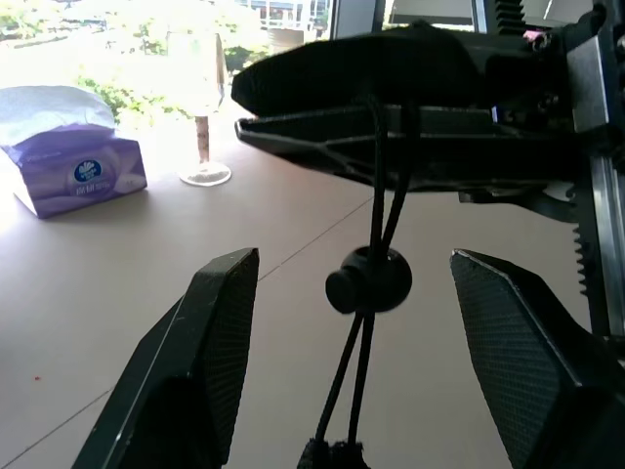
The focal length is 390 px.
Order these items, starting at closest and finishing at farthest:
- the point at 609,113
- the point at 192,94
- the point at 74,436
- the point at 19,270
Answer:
the point at 609,113, the point at 74,436, the point at 19,270, the point at 192,94

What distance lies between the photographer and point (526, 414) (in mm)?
65

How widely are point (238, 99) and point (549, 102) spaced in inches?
3.26

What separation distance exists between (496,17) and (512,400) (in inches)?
4.72

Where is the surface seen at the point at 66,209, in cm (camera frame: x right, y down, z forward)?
(-25.6, -2.7, 39.8)

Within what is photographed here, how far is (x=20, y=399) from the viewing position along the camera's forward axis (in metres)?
0.22

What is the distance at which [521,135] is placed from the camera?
0.321 feet

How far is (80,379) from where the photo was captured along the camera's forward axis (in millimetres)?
233

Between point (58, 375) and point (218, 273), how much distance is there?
0.22 m

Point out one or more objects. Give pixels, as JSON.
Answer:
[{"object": "round cord lock", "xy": [368, 279]}]

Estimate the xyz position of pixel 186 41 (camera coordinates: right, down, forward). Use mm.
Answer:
(-141, -217, 427)

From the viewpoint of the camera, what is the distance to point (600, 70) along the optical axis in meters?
0.09

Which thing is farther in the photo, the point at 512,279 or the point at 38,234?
the point at 38,234

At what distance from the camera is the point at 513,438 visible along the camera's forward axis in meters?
0.07

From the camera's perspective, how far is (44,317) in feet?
0.89

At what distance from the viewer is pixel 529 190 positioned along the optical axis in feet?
0.37

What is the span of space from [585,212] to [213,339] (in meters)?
0.10

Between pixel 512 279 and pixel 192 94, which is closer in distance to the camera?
pixel 512 279
